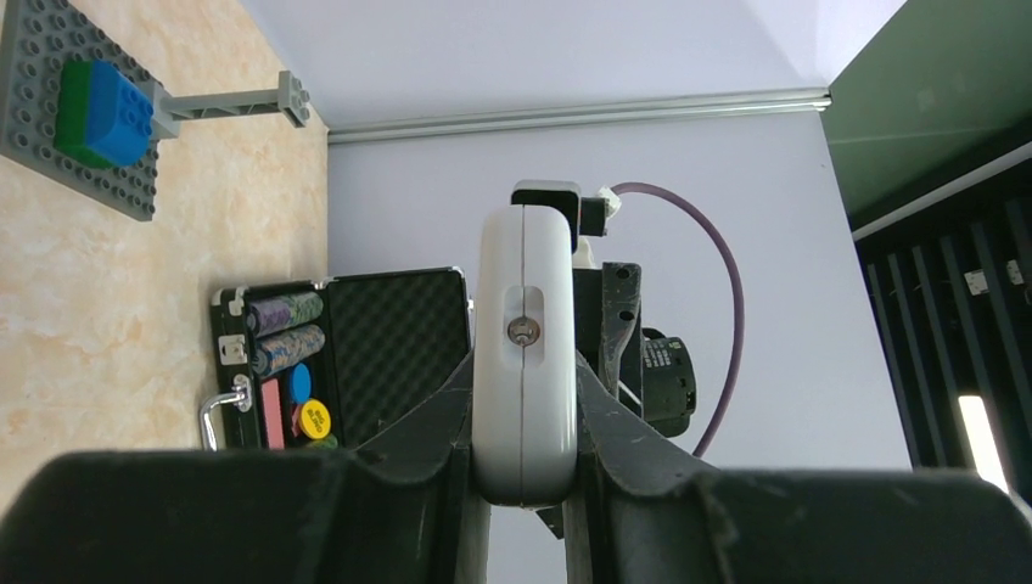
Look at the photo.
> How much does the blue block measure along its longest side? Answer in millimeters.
At its longest, the blue block measures roughly 59 millimeters.
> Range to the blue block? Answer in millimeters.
The distance between the lens and the blue block is 351 millimeters.
